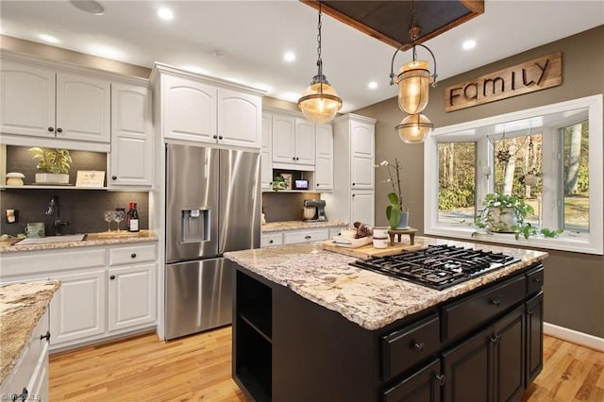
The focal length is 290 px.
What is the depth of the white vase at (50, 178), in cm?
262.1
